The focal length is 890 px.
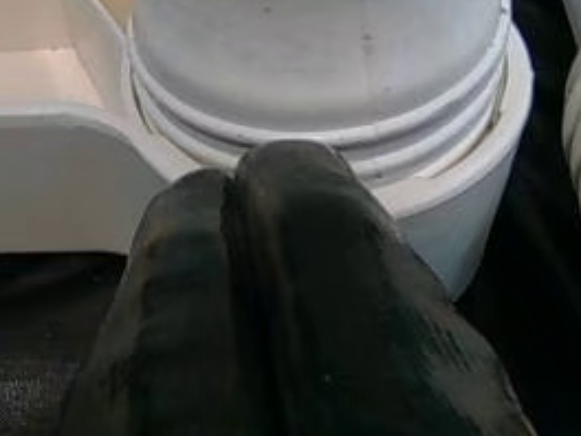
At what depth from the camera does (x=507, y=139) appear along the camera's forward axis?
112mm

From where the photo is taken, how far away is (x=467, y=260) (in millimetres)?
129

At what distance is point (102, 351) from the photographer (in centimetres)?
6.7

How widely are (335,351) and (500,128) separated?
58 mm

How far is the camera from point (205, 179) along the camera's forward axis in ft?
0.320

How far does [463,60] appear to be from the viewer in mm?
104

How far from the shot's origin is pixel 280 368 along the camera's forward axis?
6.3 centimetres

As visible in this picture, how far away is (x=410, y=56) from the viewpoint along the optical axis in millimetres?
100

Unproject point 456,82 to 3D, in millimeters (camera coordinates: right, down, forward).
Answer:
(19, -16, 104)

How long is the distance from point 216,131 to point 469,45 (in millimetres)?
31

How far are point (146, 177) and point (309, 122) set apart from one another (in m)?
0.028

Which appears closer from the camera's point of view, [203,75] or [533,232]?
[203,75]

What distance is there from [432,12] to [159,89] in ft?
0.113

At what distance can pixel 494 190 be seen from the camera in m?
0.117

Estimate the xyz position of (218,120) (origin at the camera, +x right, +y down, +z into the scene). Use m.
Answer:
(-0.009, -0.012, 0.107)

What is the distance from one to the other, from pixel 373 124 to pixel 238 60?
0.017 meters

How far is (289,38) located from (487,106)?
0.028 meters

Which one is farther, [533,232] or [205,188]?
[533,232]

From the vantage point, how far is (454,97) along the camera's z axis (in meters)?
0.104

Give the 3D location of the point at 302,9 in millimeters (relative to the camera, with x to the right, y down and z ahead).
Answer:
(1, -22, 94)
